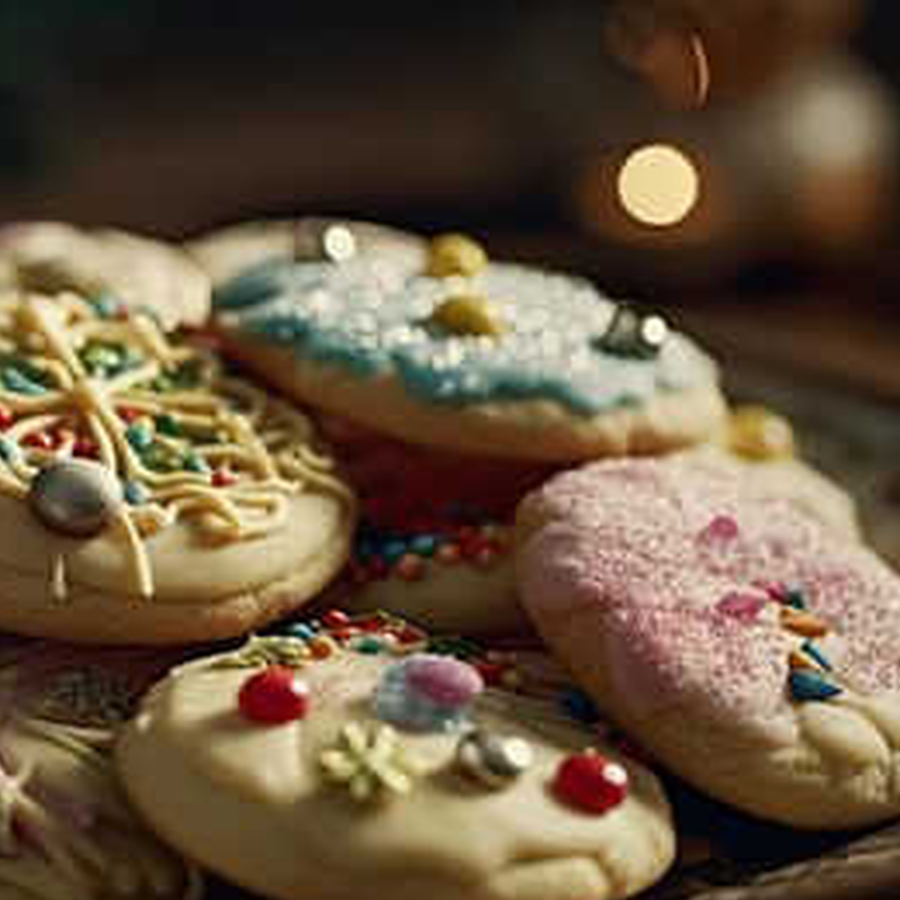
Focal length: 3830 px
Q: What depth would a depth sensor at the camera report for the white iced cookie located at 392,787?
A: Looks like 46.5 centimetres.
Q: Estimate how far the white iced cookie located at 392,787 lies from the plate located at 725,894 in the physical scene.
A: Roughly 4.3 centimetres in a straight line.
